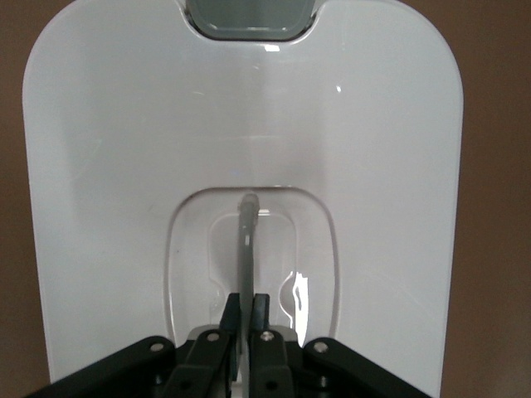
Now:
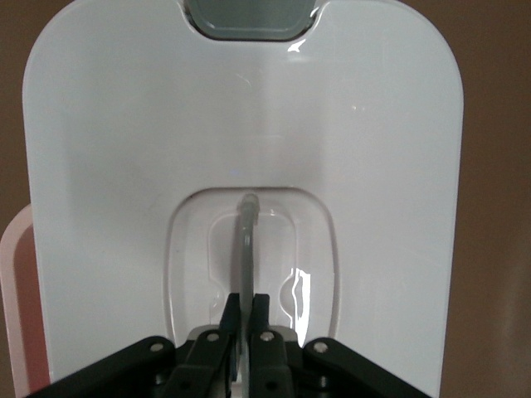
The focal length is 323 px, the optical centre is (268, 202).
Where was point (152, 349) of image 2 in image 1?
on the gripper
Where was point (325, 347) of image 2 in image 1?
on the gripper
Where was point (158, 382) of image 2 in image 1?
on the gripper
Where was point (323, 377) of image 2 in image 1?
on the gripper
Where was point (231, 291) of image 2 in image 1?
moved
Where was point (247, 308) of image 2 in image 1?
on the gripper
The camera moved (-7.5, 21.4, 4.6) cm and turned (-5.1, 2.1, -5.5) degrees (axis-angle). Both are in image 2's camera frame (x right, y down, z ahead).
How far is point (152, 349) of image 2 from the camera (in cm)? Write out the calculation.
Match in image 1: it moves with the camera, so can't triangulate
Estimated depth ≈ 10.9 cm
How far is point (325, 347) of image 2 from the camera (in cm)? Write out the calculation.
Match in image 1: it moves with the camera, so can't triangulate
Estimated depth ≈ 10.9 cm
